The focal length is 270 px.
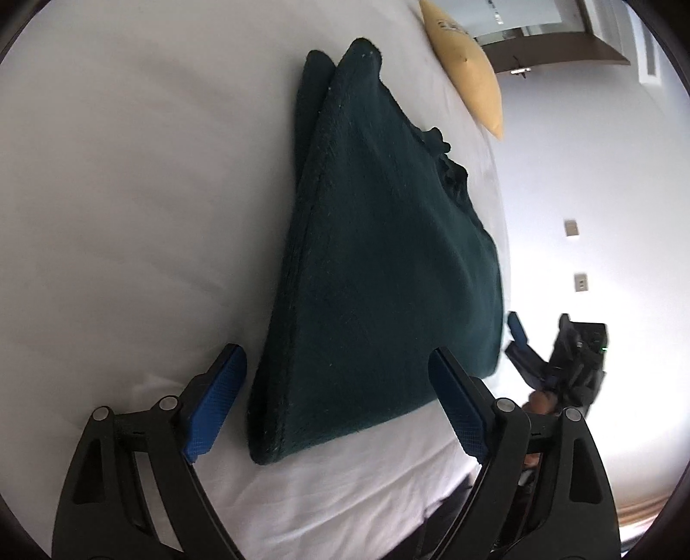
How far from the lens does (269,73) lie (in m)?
0.119

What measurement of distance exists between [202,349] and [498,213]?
2.701ft

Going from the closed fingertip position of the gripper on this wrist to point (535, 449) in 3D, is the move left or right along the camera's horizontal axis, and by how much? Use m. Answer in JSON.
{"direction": "right", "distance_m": 0.063}

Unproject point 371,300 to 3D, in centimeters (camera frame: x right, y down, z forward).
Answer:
(2.1, 1.2, 16.3)

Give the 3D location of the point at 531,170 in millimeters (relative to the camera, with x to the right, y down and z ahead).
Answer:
(1338, -760, 1357)

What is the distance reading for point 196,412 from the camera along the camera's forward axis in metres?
0.065

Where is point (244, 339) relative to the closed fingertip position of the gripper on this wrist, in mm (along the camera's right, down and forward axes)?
(-42, -8, -15)

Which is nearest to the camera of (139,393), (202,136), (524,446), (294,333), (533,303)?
(524,446)

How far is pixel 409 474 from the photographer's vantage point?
0.249 metres

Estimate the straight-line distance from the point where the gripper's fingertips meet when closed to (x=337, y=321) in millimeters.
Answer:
18

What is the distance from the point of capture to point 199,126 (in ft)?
0.299

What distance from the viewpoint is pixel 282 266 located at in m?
0.131

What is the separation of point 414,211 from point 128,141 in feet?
0.627

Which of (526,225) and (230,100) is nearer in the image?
(230,100)

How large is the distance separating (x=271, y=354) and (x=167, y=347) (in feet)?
0.163

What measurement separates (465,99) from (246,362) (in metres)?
0.868

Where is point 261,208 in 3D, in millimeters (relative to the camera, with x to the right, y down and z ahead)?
(-36, -35, 121)

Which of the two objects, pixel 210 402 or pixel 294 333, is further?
pixel 294 333

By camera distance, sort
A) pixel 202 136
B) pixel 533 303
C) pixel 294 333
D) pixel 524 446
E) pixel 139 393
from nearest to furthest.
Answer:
pixel 524 446
pixel 139 393
pixel 202 136
pixel 294 333
pixel 533 303

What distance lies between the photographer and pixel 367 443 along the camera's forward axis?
18.6 centimetres

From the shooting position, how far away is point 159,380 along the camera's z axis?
0.079 m

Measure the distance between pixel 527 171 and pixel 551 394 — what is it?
1.779 m

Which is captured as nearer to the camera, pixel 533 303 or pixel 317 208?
pixel 317 208

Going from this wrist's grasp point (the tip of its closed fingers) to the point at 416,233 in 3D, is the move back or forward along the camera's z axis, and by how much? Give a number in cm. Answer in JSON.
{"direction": "forward", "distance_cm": 7.1}

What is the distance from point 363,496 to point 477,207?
513 millimetres

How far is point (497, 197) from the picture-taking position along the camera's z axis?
692 mm

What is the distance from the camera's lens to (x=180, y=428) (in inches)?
2.33
